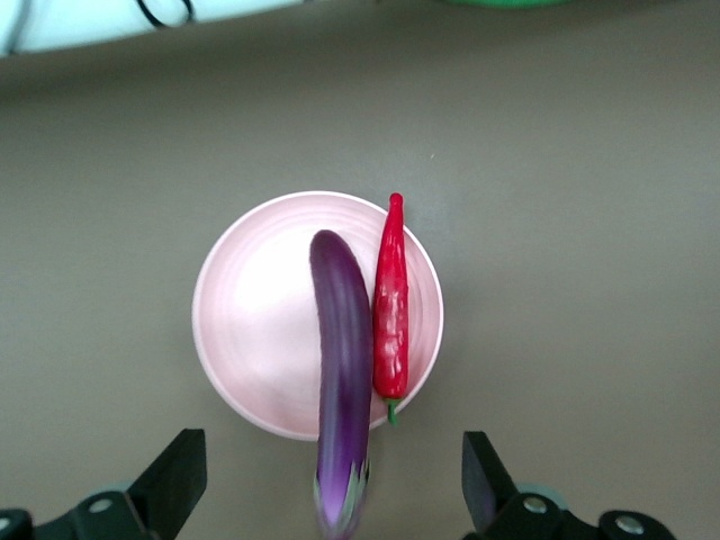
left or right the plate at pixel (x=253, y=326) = left
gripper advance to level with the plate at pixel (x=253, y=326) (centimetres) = 20.2
